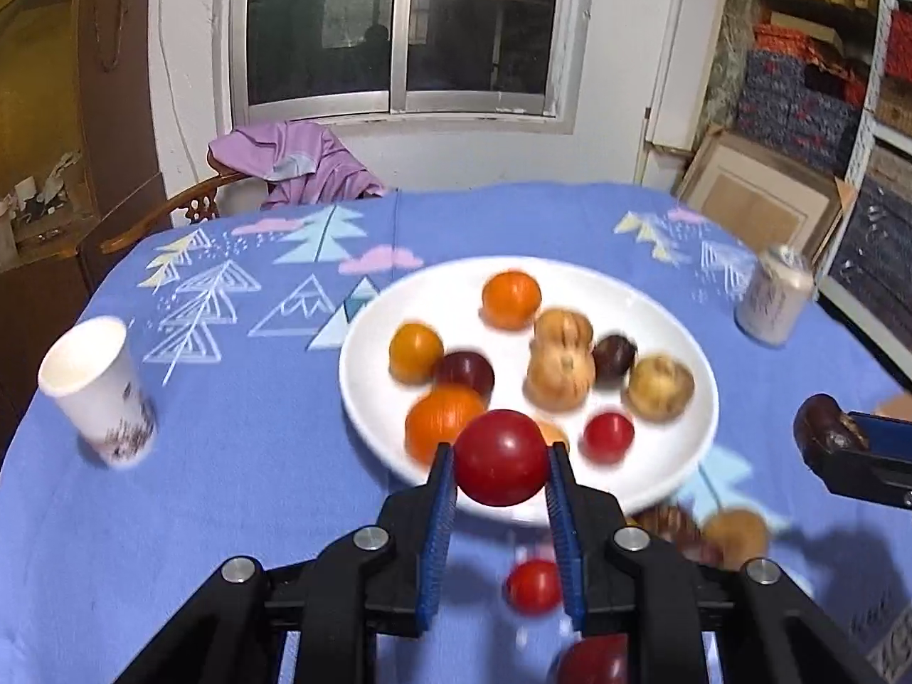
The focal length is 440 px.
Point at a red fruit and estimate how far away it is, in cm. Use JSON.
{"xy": [501, 458], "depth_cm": 10.8}
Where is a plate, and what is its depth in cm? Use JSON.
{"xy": [364, 393], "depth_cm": 26.0}
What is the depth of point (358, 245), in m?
0.454
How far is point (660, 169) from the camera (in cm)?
150.1
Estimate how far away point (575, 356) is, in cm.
28.2
